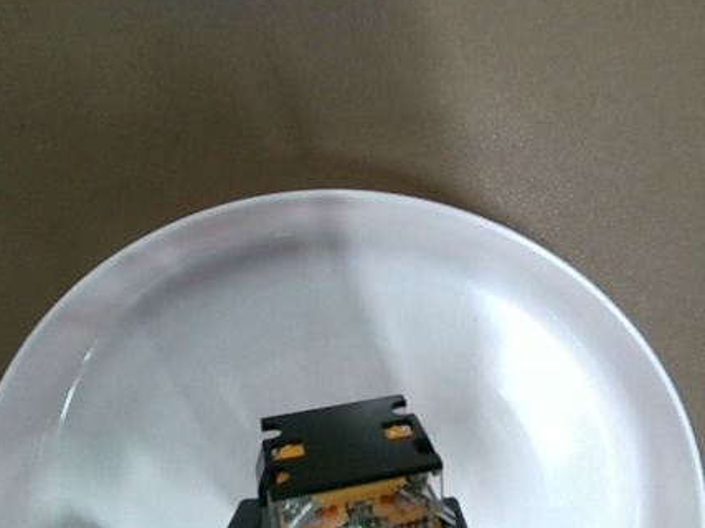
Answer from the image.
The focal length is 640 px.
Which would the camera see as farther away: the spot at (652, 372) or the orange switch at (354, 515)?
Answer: The spot at (652, 372).
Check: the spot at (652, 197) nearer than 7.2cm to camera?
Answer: No.
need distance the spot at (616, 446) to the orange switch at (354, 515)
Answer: 8.2cm.
